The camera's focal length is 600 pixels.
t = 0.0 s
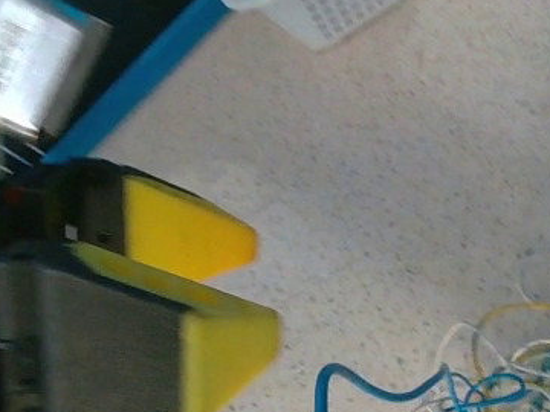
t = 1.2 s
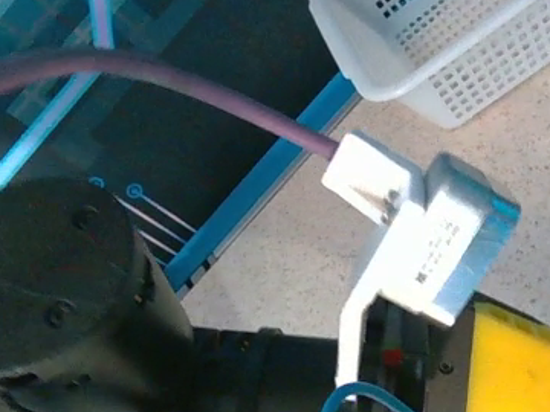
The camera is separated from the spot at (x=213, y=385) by 191 millimetres.
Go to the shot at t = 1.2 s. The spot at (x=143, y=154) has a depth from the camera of 660 millimetres.
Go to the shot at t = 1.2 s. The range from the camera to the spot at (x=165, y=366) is 166 millimetres.
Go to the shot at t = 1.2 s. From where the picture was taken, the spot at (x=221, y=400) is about 187 millimetres away.
